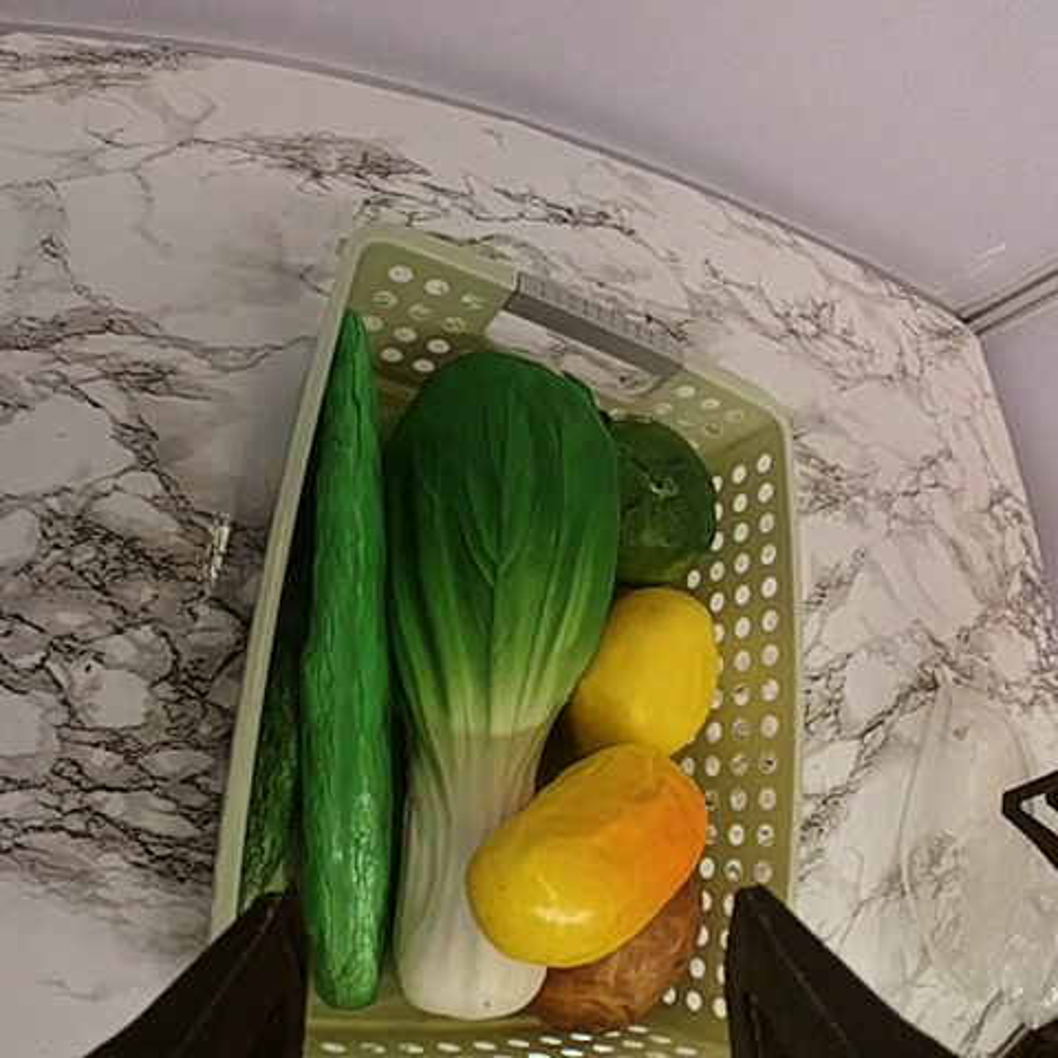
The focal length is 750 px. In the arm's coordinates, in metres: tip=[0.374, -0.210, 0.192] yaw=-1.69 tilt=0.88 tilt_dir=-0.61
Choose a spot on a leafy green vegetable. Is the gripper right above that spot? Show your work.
Leafy green vegetable: pixel (501, 452)
Spot straight below the gripper: (281, 841)
Offset right in the image: about 0.058 m
Offset up in the image: about 0.130 m
Image right, in the arm's axes = (cos(yaw), sin(yaw)) = (cos(-1.69), sin(-1.69)) = (-0.119, -0.993)
Image up, in the arm's axes = (-sin(yaw), cos(yaw)) = (0.993, -0.119)
Move = offset right * image right + offset up * image up = 0.058 * (-0.119, -0.993) + 0.130 * (0.993, -0.119) = (0.122, -0.073) m
New position = tip + move = (0.374, -0.210) + (0.122, -0.073) = (0.496, -0.283) m
Distance to move = sqrt(0.122^2 + (-0.073)^2) = 0.142 m
Lined up (within 0.02 m)? 0.142 >= 0.02, so no
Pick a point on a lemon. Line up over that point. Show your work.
Lemon: pixel (649, 684)
Spot straight below the gripper: (281, 841)
Offset right in the image: about 0.130 m
Offset up in the image: about 0.057 m
Image right, in the arm's axes = (cos(yaw), sin(yaw)) = (cos(-1.69), sin(-1.69)) = (-0.119, -0.993)
Image up, in the arm's axes = (-sin(yaw), cos(yaw)) = (0.993, -0.119)
Move = offset right * image right + offset up * image up = 0.130 * (-0.119, -0.993) + 0.057 * (0.993, -0.119) = (0.041, -0.136) m
New position = tip + move = (0.374, -0.210) + (0.041, -0.136) = (0.415, -0.346) m
Distance to move = sqrt(0.041^2 + (-0.136)^2) = 0.142 m
Lined up before the move (within 0.02 m)? 0.142 >= 0.02, so no
